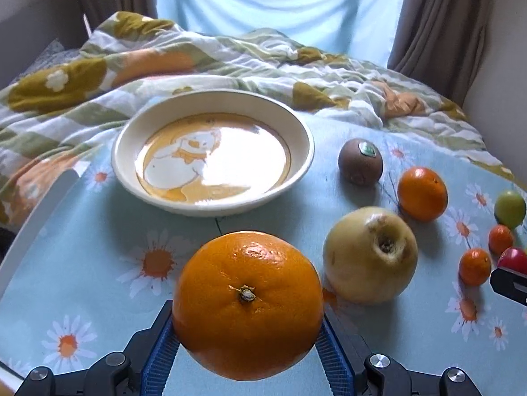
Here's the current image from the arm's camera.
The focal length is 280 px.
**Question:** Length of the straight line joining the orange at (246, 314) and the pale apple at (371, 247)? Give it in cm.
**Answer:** Around 11.5 centimetres.

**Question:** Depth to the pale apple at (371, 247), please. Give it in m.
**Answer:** Approximately 0.163 metres.

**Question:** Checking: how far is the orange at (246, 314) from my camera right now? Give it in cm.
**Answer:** Around 8.1 centimetres.

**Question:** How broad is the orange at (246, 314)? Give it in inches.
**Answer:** About 2.0 inches, judging by the image.

